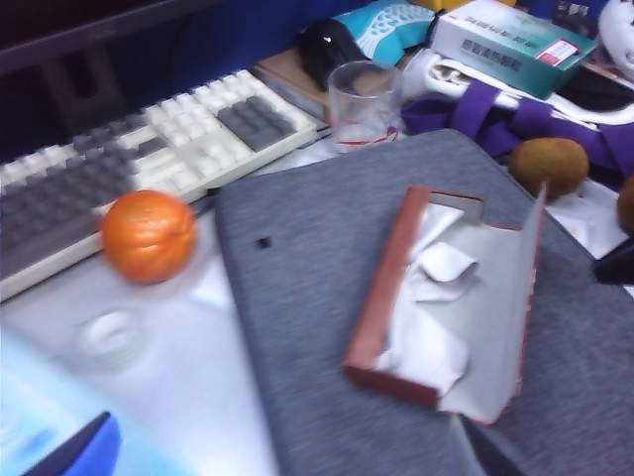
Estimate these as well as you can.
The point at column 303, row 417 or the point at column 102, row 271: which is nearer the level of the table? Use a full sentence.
The one that's lower is the point at column 102, row 271.

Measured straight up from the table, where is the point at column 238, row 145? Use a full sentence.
Relative to the table, the height of the point at column 238, row 145 is 30 mm.

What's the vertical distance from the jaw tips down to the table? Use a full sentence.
The fingertips are 211 mm off the table.

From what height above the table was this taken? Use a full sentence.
The lens's height over the table is 306 mm.

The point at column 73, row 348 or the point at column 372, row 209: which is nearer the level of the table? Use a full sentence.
The one that's lower is the point at column 73, row 348.

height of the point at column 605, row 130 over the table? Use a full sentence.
Measured up from the table, the point at column 605, row 130 is at 45 mm.

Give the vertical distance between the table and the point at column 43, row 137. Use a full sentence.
Measured up from the table, the point at column 43, row 137 is at 32 mm.

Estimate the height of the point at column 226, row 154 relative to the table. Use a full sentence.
Measured up from the table, the point at column 226, row 154 is at 30 mm.

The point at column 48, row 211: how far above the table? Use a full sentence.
Measured up from the table, the point at column 48, row 211 is at 37 mm.

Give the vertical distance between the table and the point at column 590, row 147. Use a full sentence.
The point at column 590, row 147 is 32 mm above the table.

